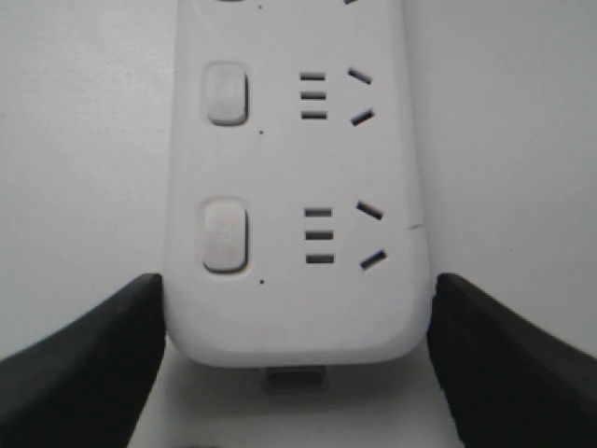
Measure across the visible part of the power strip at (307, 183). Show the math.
True span ≈ 7.1 cm
Edge pixels: (169, 183), (419, 183)
Apparent span = 419 - 169 = 250 px
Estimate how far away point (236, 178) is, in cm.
12.8
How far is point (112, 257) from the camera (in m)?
0.148
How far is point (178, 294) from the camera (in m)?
0.118
